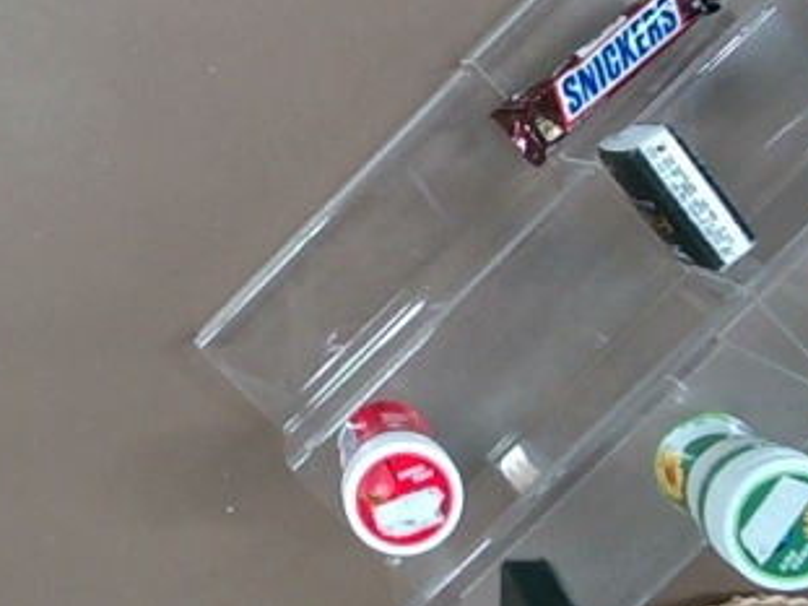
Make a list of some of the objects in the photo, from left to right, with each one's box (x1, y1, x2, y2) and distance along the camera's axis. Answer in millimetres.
white red cup: [338, 401, 462, 557], 416 mm
chocolate candy bar: [598, 125, 756, 270], 454 mm

